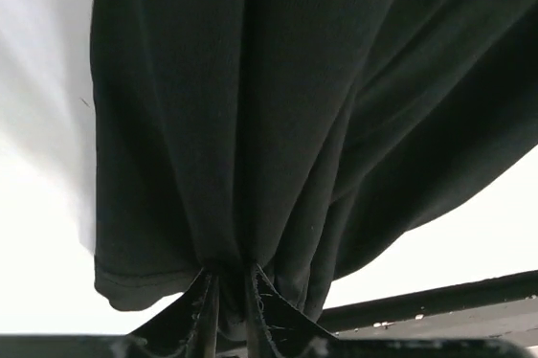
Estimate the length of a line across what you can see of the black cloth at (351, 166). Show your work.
Real span ≈ 13.8 cm
Edge pixels: (98, 166), (510, 166)
Span in pixels = 510 − 98 = 412 px
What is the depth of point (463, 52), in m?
0.10
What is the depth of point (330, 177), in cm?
12.5
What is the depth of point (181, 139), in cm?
10.4
